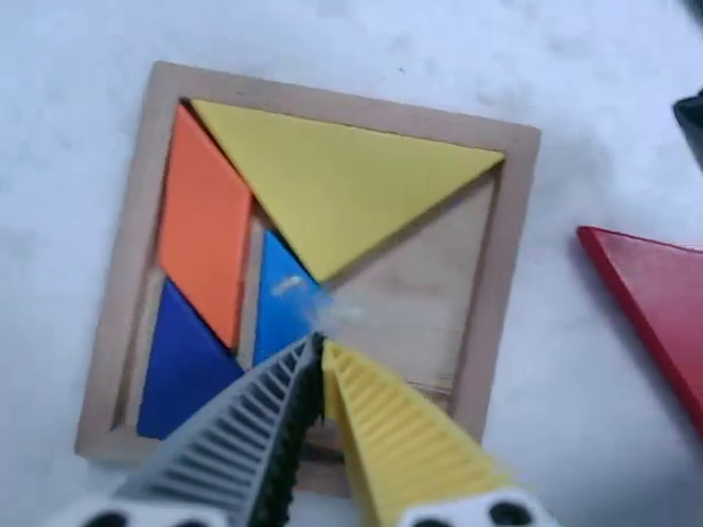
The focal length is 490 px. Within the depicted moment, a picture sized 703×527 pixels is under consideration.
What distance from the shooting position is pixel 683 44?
0.523ft

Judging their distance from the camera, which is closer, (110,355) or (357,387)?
(357,387)

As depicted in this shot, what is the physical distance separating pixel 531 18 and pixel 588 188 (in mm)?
58

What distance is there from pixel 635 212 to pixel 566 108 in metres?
0.040

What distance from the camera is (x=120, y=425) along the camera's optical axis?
15.0cm

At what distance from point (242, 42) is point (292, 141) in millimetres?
39

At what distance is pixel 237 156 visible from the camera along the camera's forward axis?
148 mm

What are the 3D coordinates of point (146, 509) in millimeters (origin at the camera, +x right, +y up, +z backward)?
(-30, -36, -74)

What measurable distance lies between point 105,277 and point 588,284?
0.152 metres

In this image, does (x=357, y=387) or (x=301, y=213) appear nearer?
(x=357, y=387)

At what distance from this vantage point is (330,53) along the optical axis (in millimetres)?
159

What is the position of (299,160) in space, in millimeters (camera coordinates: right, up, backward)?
(-16, 31, -148)

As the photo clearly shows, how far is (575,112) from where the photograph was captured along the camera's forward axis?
0.159 metres

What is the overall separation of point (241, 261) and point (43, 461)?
8.9 cm

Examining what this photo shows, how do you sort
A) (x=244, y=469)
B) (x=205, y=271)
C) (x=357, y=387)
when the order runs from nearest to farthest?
1. (x=244, y=469)
2. (x=357, y=387)
3. (x=205, y=271)

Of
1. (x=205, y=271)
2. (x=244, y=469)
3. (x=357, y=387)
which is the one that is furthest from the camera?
(x=205, y=271)

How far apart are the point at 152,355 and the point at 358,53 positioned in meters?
0.113

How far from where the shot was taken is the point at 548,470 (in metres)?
0.156

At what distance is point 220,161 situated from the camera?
148 millimetres

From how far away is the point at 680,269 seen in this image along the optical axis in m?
0.151

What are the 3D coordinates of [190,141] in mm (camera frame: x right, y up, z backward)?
(-48, 37, -148)

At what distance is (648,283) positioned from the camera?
0.151 m
